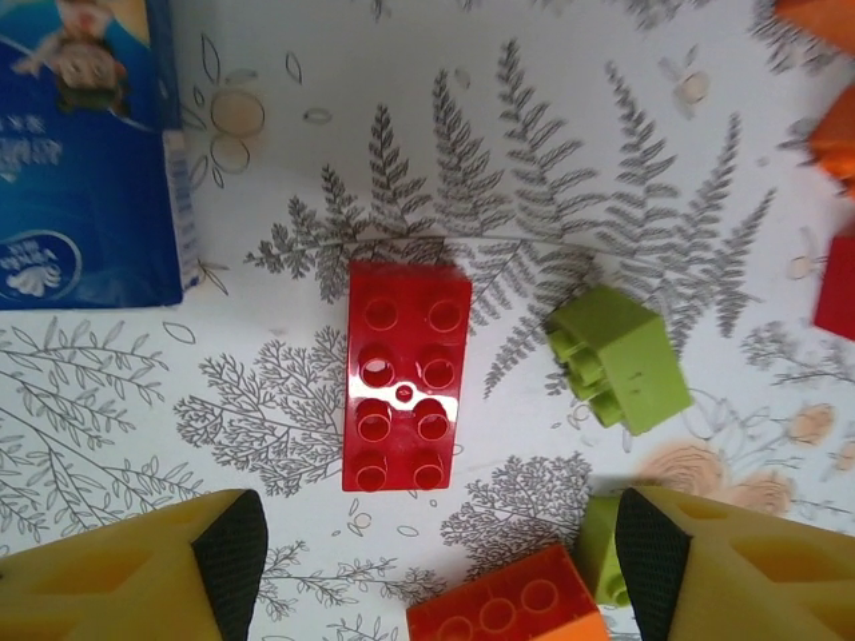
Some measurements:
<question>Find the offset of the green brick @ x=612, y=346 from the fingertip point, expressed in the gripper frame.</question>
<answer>I'd say 4.5 cm to the right, 0.8 cm up and 4.8 cm forward.</answer>
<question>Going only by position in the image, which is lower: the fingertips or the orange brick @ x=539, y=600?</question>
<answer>In the image, the orange brick @ x=539, y=600 appears lower than the fingertips.</answer>
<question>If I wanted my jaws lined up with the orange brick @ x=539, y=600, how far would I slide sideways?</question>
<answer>Looks like 3.5 cm to the right.</answer>
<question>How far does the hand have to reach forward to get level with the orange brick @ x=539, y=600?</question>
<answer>Around 4.9 cm forward.</answer>
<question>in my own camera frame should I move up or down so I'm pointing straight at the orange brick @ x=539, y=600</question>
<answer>Down, in the camera frame.</answer>
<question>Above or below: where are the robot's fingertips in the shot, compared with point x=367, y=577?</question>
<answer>In the shot, the robot's fingertips are above point x=367, y=577.</answer>
